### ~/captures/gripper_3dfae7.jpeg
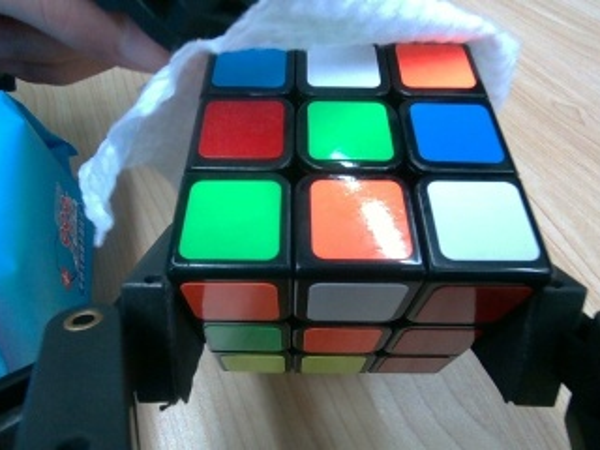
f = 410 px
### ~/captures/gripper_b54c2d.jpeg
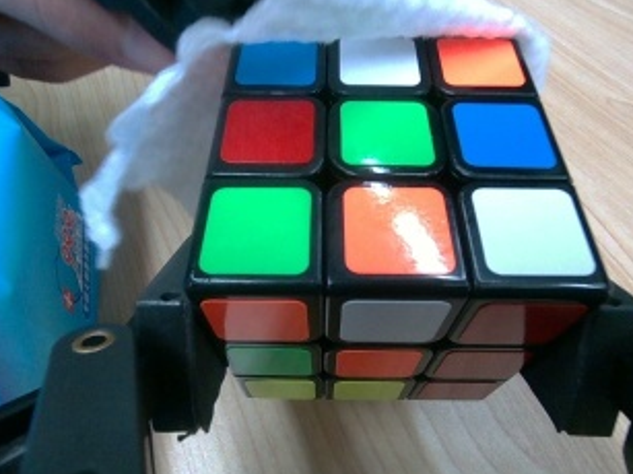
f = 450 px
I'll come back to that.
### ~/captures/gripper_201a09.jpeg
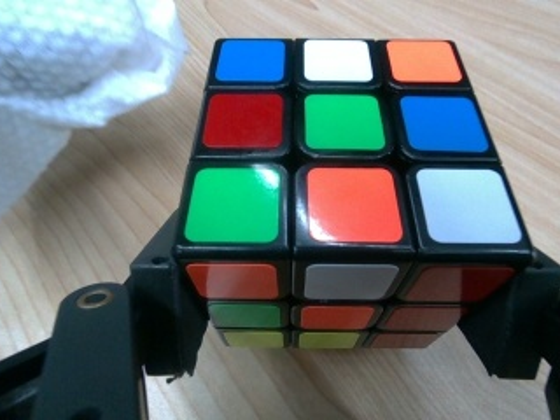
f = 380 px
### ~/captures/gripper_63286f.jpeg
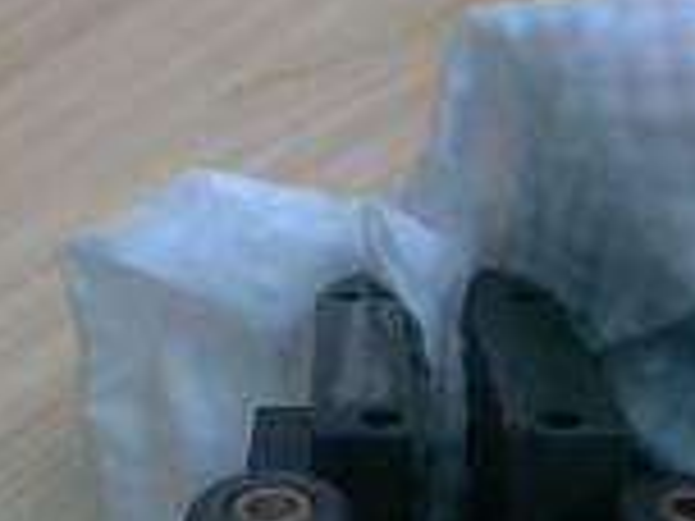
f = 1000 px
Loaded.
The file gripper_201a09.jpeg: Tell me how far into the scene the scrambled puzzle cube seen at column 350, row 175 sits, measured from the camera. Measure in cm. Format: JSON {"result_cm": 6.7}
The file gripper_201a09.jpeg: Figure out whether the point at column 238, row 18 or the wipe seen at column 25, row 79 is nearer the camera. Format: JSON {"result": "wipe seen at column 25, row 79"}
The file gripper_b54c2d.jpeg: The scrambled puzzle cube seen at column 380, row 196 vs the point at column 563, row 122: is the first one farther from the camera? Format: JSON {"result": false}
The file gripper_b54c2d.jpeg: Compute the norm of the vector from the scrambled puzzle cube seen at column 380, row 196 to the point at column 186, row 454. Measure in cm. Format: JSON {"result_cm": 10.1}
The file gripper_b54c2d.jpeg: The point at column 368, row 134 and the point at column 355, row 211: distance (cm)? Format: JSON {"result_cm": 1.6}
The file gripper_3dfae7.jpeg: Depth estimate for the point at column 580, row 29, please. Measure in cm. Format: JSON {"result_cm": 29.0}
